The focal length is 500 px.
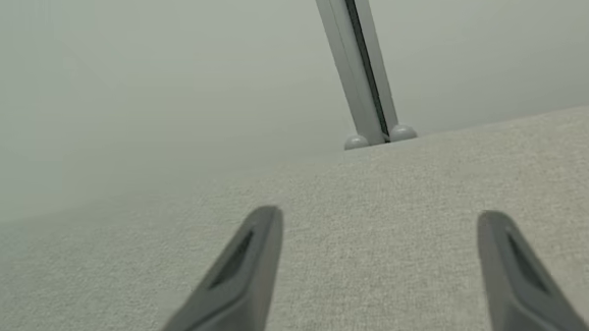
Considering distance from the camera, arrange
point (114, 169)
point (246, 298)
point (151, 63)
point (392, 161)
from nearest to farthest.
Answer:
point (246, 298) < point (392, 161) < point (151, 63) < point (114, 169)

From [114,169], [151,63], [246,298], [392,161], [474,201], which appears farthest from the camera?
[114,169]

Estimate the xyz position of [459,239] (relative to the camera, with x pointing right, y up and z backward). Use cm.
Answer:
(9.3, -4.2, -27.2)

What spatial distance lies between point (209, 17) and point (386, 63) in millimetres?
245

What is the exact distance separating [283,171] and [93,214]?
0.193 m

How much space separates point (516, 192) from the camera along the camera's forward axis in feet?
0.964

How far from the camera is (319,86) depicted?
71.8 centimetres

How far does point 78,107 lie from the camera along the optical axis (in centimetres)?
83.0

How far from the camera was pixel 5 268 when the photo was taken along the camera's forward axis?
1.473 feet

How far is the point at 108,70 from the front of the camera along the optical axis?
0.785m

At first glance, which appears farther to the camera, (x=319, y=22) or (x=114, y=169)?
(x=114, y=169)

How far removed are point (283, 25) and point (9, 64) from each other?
42.6cm

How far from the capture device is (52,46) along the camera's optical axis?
788mm

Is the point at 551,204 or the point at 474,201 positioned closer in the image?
the point at 551,204

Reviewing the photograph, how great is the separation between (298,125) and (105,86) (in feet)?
0.950

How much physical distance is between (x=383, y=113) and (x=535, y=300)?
66.5cm

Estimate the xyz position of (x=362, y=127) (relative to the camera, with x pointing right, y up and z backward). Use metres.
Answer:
(0.100, 0.057, -0.738)

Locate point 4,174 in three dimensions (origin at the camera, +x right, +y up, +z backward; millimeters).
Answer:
(-490, -18, -940)

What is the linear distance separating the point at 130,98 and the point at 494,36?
53.2 centimetres

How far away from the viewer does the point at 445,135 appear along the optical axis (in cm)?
41.2

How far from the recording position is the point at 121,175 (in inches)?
34.66

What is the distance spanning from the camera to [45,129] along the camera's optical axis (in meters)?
0.869

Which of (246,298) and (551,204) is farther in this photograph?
(551,204)
